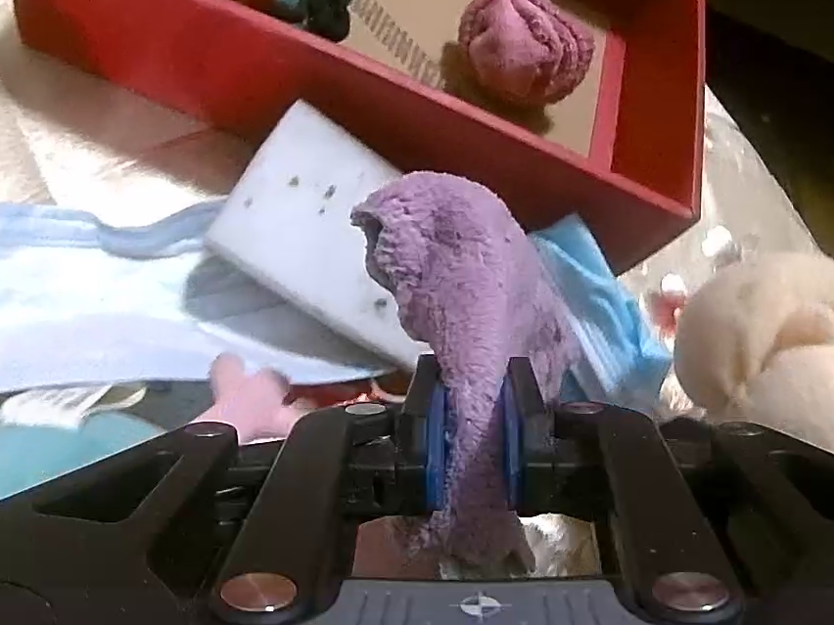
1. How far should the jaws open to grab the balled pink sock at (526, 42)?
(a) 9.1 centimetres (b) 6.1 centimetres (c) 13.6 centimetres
(b)
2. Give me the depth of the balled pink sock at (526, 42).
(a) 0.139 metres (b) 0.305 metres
(b)
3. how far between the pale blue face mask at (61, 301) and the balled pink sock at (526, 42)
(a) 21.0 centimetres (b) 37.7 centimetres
(a)
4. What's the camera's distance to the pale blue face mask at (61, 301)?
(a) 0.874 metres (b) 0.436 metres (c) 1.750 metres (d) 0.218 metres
(d)
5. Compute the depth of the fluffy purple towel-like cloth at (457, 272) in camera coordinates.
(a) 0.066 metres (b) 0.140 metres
(b)
